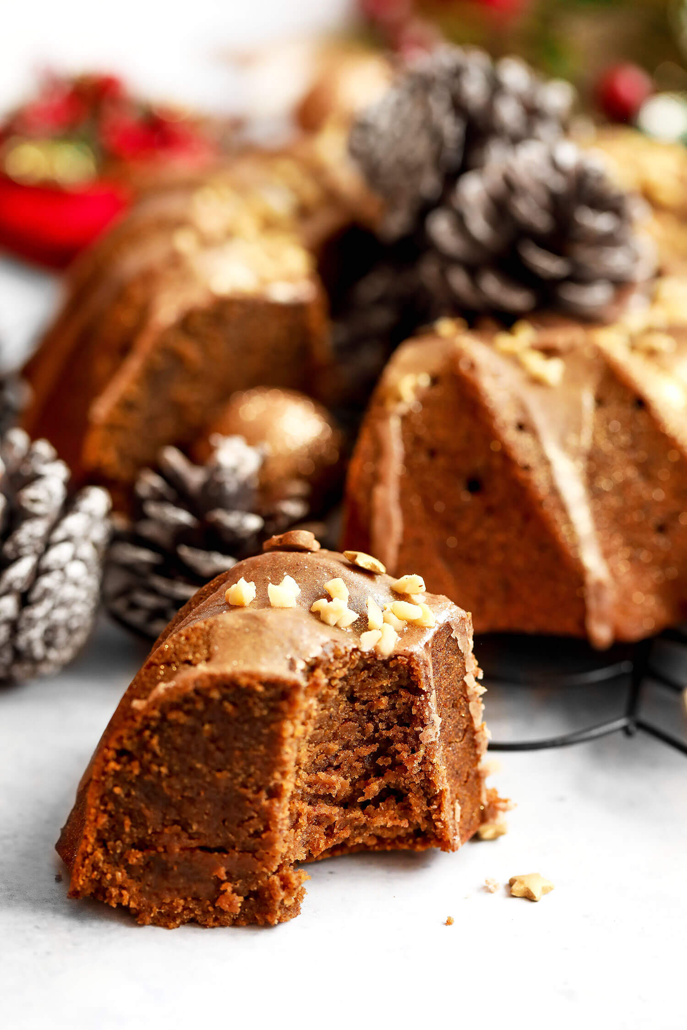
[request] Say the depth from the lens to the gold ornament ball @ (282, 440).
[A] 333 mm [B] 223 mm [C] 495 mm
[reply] C
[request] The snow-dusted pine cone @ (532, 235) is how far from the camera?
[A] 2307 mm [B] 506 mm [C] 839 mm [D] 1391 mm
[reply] B
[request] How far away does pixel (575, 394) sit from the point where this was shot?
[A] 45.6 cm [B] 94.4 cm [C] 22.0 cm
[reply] A
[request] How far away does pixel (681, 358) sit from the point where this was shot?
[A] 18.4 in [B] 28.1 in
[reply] A
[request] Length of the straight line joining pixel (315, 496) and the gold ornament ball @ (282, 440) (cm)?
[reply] 2.1 cm
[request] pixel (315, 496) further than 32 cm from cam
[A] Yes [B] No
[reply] A
